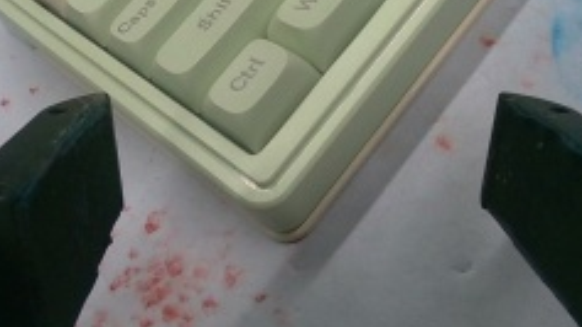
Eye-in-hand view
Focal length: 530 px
The Ctrl key located at column 261, row 87 is roughly 0.022 m across.
From the viewpoint of this photo, the Ctrl key located at column 261, row 87 is 0.111 m away.
